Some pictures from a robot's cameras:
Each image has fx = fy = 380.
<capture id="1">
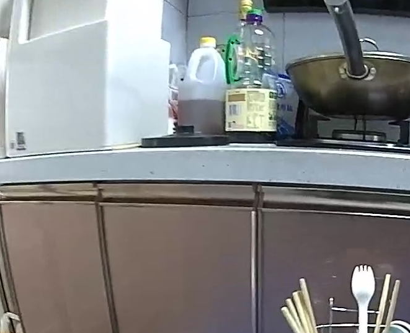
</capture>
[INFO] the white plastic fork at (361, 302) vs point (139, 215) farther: point (139, 215)
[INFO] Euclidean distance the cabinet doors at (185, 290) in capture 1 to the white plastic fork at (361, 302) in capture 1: 273 millimeters
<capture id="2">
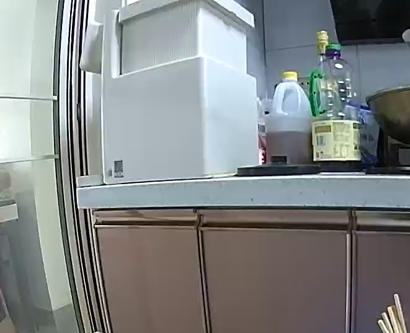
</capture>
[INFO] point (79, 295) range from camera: 988 millimeters
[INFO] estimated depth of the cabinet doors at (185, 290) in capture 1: 566 millimeters
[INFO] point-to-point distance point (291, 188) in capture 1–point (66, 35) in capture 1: 451 millimeters
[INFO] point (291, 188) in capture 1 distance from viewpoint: 497 millimeters
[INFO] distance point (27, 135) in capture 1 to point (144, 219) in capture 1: 283 millimeters
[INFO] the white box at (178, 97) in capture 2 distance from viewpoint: 666 millimeters
